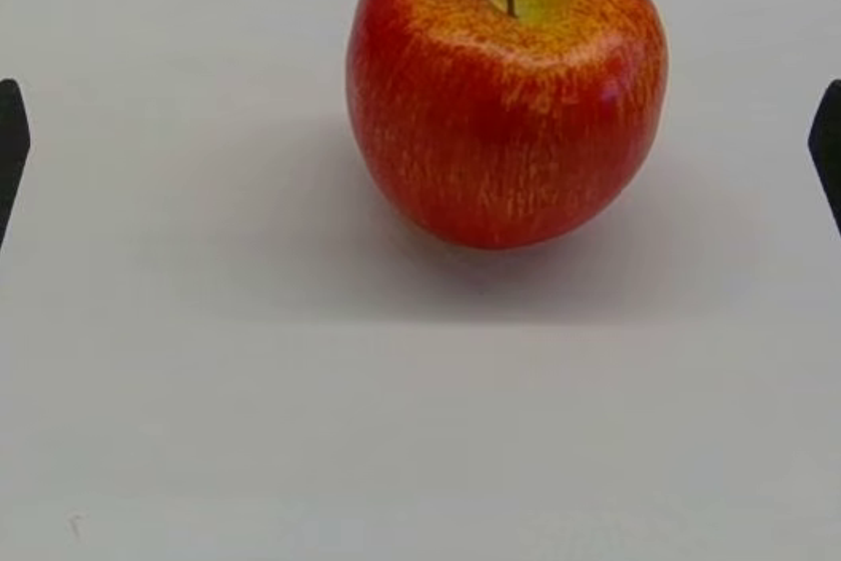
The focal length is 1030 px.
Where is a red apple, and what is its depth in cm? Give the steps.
Position in the image: (505, 80)
Endpoints: (346, 86), (666, 86)
Size in the image = 666 − 346 = 320 px
Physical size ≈ 7.9 cm
Depth = focal length × physical size / size in the image = 1030 × 7.9 / 320 = 25.4 cm
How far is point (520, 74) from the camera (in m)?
0.237
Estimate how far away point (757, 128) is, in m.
0.327
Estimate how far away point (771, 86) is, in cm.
34.2
